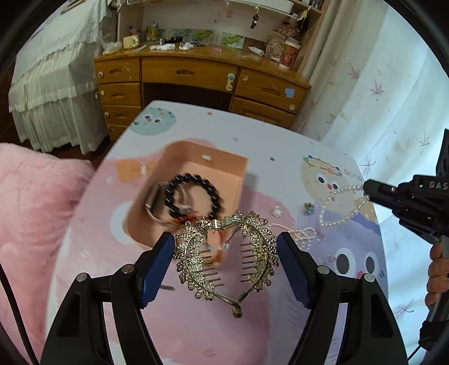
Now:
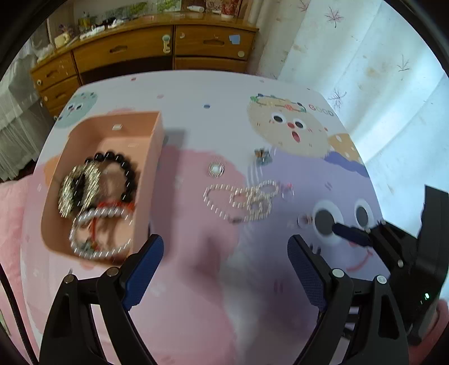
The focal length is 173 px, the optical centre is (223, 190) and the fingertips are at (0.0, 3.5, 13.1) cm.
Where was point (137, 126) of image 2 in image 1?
[224, 163]
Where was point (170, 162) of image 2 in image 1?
[245, 198]
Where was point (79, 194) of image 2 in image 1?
[171, 202]
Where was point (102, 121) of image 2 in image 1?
[194, 148]
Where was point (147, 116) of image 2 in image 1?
[236, 158]
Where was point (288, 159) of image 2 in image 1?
[324, 214]
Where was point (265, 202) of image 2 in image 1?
[306, 242]
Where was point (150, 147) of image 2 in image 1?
[240, 185]
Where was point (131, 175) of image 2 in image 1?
[216, 199]
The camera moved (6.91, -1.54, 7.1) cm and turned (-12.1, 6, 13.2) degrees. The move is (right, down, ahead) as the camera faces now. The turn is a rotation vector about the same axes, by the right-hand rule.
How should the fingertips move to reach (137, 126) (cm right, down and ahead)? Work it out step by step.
In image 1: (224, 163)
Lens distortion: too large to triangulate
Estimated depth: about 19.6 cm
Right of the camera: about -11.3 cm
Down from the camera: about -8.4 cm
From the fingertips = (right, down, depth) - fingertips = (-11.3, -8.4, 19.6) - (0.0, 3.5, 13.1) = (-11.3, -11.9, 6.5) cm
Is that point where the fingertips would close? no
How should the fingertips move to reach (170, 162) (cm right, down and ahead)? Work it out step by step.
In image 1: (245, 198)
Lens distortion: small
Corrected for the turn = (245, 198) rotated by (12.1, -6, -13.2) degrees = (224, 158)
Disparity in x = 224 - 170 = 54 px
Pixels from centre = 224 - 223 = 1 px
Depth = (focal length * move right - pixels from centre * move ahead) / disparity = (173 * 6.91 - 1 * 7.1) / 54 = (1195.43 - 7.1) / 54 = 1188.33 / 54 = 22.0 cm
Right of the camera: about -7.0 cm
Down from the camera: about -3.7 cm
From the fingertips = (right, down, depth) - fingertips = (-7.0, -3.7, 22.0) - (0.0, 3.5, 13.1) = (-7.0, -7.2, 8.9) cm
Is that point where the fingertips would close? no
